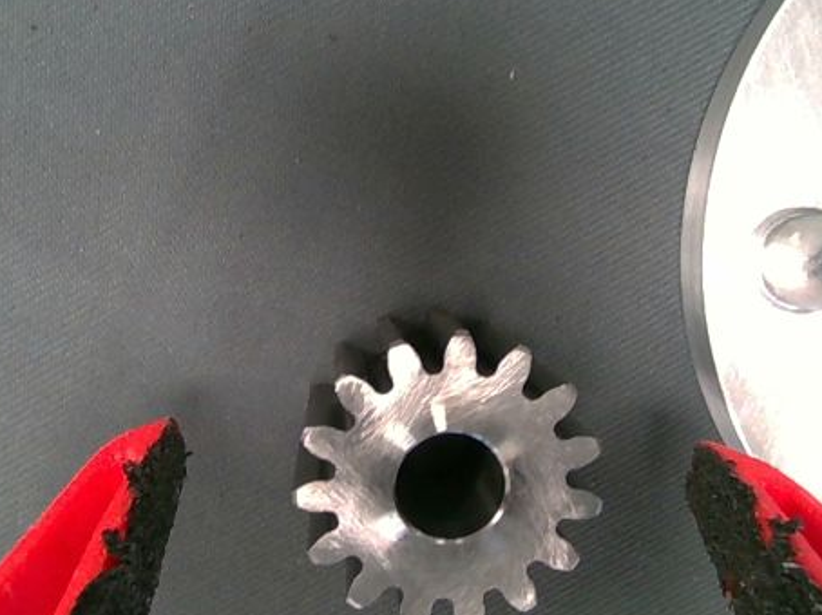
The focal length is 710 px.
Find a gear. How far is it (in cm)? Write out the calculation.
Pixel: (446, 496)
Opposite edges: (448, 344), (448, 599)
Span in pixels = 599 - 344 = 255 px
True span ≈ 3.4 cm
Distance = focal length × true span / span in pixels = 710 × 3.4 / 255 = 9.5 cm
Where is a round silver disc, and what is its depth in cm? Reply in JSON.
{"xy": [821, 122], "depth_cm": 11.1}
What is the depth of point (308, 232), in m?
0.115
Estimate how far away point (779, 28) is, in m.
0.110
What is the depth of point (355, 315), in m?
0.116
